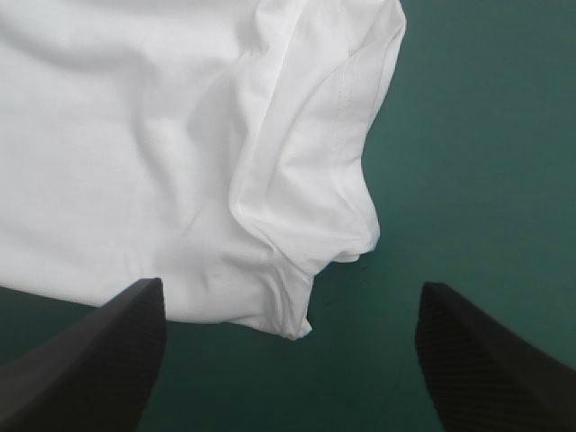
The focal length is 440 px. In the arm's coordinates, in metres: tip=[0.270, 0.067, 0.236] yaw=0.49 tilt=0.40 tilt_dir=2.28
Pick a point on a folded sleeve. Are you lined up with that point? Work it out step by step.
Folded sleeve: at (315, 180)
Going straight down, the gripper lands at: (308, 260)
Error right in the picture ≈ 0.003 m
Error up in the picture ≈ 0.045 m
Picture right, in the arm's axes = (cos(yaw), sin(yaw)) = (cos(0.49), sin(0.49)) = (0.882, 0.471)
Picture up, in the arm's axes = (-sin(yaw), cos(yaw)) = (-0.471, 0.882)
Move = error right × picture right + error up × picture up = 0.003 × (0.882, 0.471) + 0.045 × (-0.471, 0.882) = (-0.019, 0.041) m
Goal = tip + move = (0.270, 0.067) + (-0.019, 0.041) = (0.251, 0.108) m
Distance to move = √((-0.019)² + 0.041²) = 0.045 m
Lined up (within 0.02 m)? 0.045 ≥ 0.02, so no
